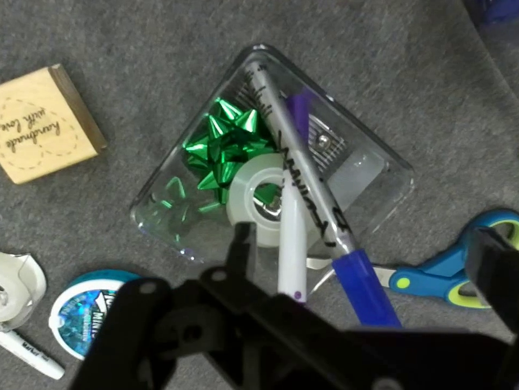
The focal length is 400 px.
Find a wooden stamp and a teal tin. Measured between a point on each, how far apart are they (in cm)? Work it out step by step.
Wooden stamp: at (30, 127), depth ≈ 21.6 cm
Teal tin: at (82, 316), depth ≈ 27.5 cm
Offset across the image ≈ 12.1 cm
Depth offset = 27.5 - 21.6 = 5.9 cm
Straight-line distance = √(offset across the image² + depth offset²) = √(12.1² + 5.9²) = 13.5 cm
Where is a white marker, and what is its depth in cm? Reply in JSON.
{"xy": [292, 244], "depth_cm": 20.3}
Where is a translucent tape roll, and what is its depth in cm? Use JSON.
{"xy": [241, 189], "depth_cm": 22.3}
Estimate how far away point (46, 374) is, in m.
0.31
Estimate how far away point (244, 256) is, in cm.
12.9
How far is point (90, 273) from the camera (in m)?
0.28
